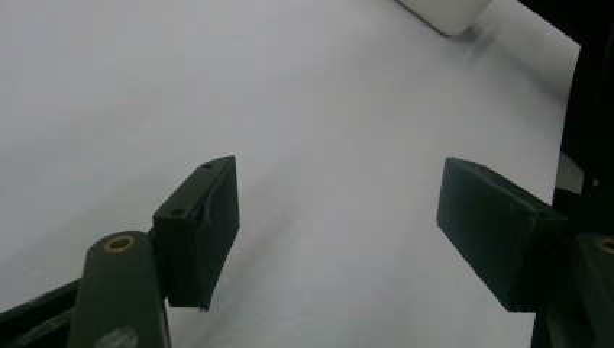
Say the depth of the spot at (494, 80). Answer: 31.4 centimeters
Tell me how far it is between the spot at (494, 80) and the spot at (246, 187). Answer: 28.4 centimeters
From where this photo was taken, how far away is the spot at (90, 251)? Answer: 6.4 centimeters
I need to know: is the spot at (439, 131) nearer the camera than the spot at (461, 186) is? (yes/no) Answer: no
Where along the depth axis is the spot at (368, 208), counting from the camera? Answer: 18.5 centimeters
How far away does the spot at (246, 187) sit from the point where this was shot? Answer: 16.6 centimeters
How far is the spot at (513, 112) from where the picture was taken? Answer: 29.5 centimeters
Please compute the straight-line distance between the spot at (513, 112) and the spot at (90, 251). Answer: 34.2 centimeters
